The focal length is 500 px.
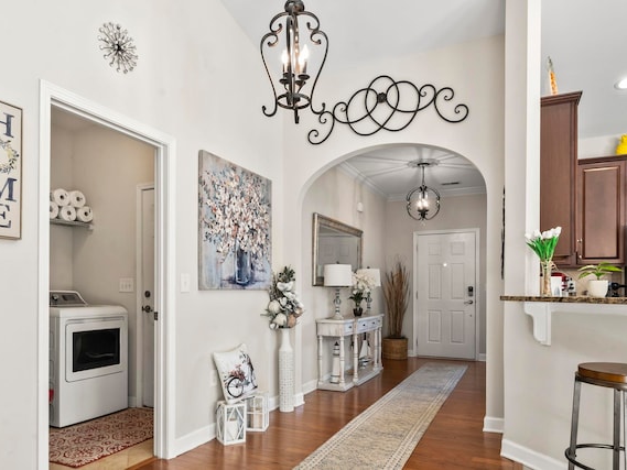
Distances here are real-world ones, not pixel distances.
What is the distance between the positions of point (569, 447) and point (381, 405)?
217 cm

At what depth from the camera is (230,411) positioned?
3515 mm

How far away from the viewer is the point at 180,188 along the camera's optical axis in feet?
11.0

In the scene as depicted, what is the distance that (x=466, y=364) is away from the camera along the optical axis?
23.7 feet

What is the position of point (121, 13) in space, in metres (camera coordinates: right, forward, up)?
(-1.12, 2.88, 1.29)

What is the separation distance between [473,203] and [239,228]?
5.08 m

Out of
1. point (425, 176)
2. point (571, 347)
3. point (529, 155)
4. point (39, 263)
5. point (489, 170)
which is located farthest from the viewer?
point (425, 176)

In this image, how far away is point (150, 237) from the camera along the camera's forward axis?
4.53 meters

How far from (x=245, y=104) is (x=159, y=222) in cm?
146

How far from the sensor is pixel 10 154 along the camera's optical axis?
7.15 ft

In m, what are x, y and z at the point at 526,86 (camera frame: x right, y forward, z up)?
(1.44, 3.40, 1.01)

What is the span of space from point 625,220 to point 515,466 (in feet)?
9.41

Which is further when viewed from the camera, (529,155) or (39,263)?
(529,155)

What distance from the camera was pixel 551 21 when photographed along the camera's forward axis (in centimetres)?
366

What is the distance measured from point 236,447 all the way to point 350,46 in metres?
3.30

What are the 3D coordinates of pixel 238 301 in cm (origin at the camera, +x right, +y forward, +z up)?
(-60, 398, -53)

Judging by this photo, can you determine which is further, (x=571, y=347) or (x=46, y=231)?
(x=571, y=347)

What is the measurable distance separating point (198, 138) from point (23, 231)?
61.7 inches

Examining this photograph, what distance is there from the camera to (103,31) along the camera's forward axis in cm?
275

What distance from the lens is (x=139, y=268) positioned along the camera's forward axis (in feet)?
14.8

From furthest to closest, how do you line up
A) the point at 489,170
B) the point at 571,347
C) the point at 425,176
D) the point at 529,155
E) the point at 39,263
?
the point at 425,176 > the point at 489,170 > the point at 529,155 > the point at 571,347 > the point at 39,263

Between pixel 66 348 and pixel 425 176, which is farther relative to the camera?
pixel 425 176

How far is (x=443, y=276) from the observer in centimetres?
805
